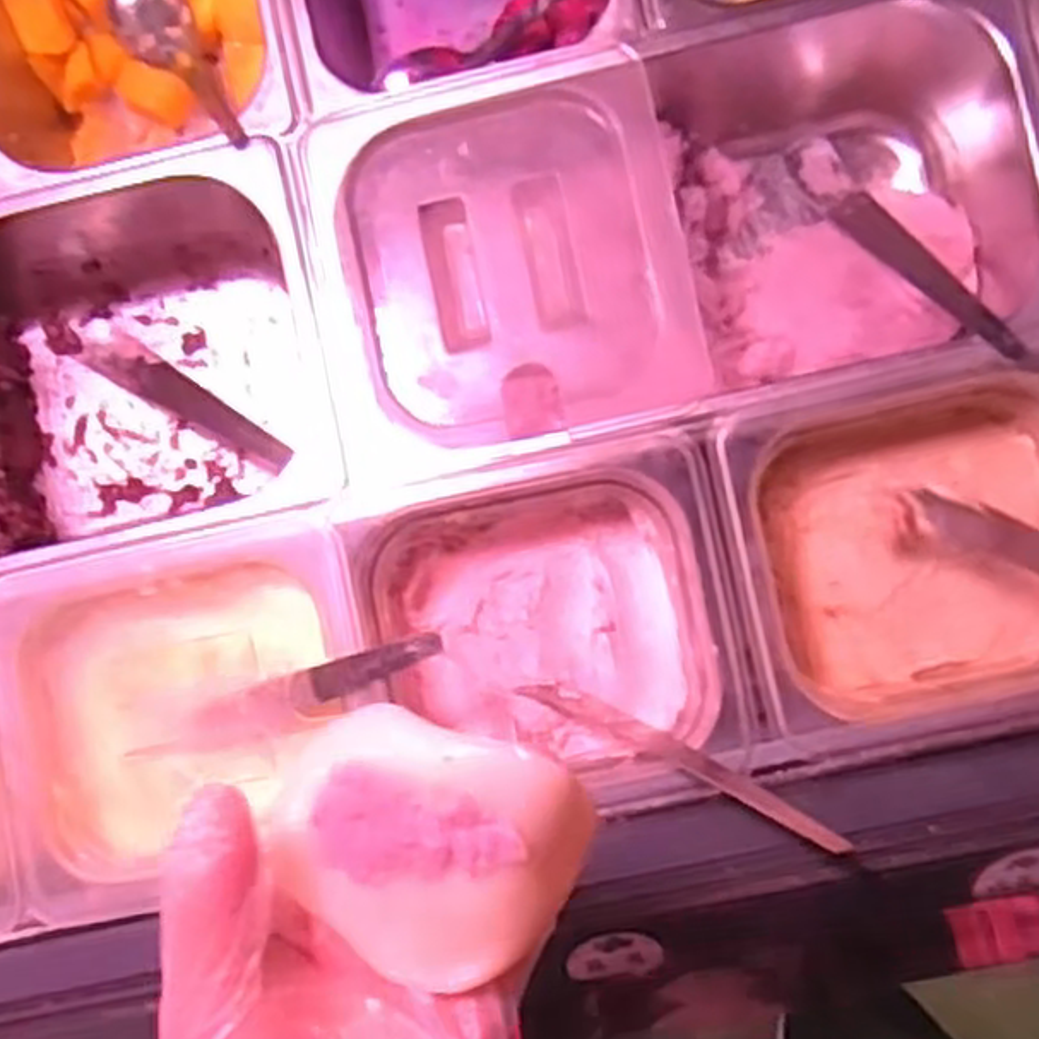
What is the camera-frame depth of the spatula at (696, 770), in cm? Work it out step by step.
Opposite edges: (525, 685), (854, 856)
Physical size parallel to the image plane ~ 15.8 cm
Apparent size = sqrt((854 - 525)**2 + (856 - 685)**2) = 371 px
Focal length ~ 1180 px
Distance = focal length * physical size / apparent size = 1180 * 15.8 / 371 = 50.3 cm
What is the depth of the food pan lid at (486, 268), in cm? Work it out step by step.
Opposite edges: (396, 97), (470, 463)
Physical size parallel to the image plane ~ 16.8 cm
Apparent size = sqrt((470 - 396)**2 + (463 - 97)**2) = 373 px
Distance = focal length * physical size / apparent size = 1180 * 16.8 / 373 = 53.1 cm
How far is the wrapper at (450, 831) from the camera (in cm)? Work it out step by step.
Opposite edges: (281, 780), (564, 906)
Physical size parallel to the image plane ~ 9.0 cm
Apparent size = sqrt((564 - 281)**2 + (906 - 780)**2) = 310 px
Distance = focal length * physical size / apparent size = 1180 * 9.0 / 310 = 34.3 cm
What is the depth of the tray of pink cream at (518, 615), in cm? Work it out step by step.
Opposite edges: (367, 634), (719, 536)
Physical size parallel to the image plane ~ 17.1 cm
Apparent size = sqrt((719 - 367)**2 + (634 - 536)**2) = 365 px
Distance = focal length * physical size / apparent size = 1180 * 17.1 / 365 = 55.3 cm
